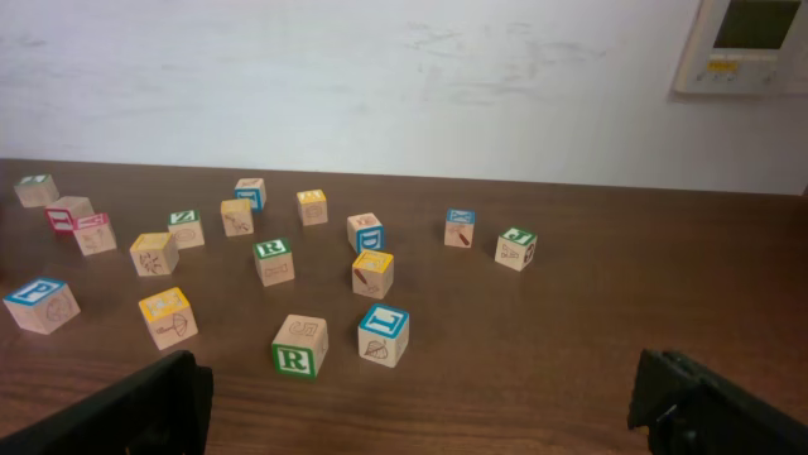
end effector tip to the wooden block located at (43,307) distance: 36cm
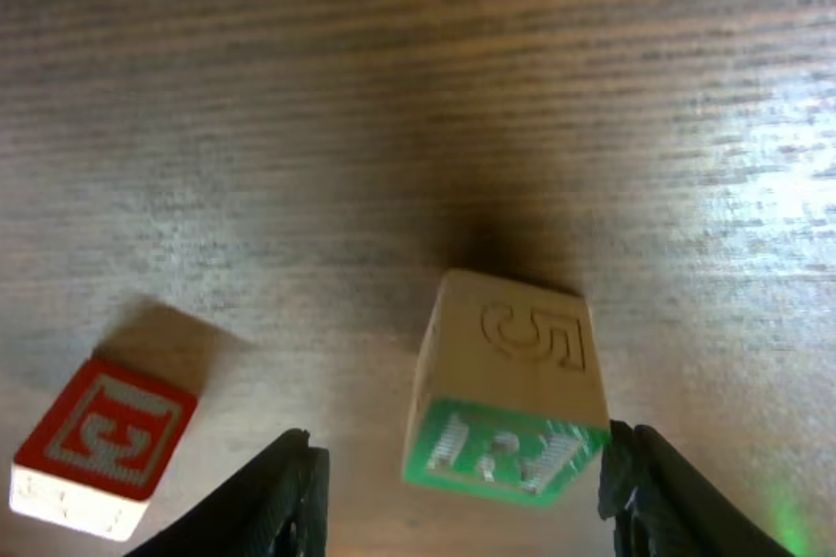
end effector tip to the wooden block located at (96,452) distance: 8cm
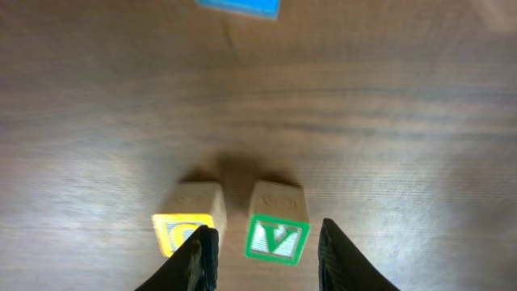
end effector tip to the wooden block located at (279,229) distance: 4cm
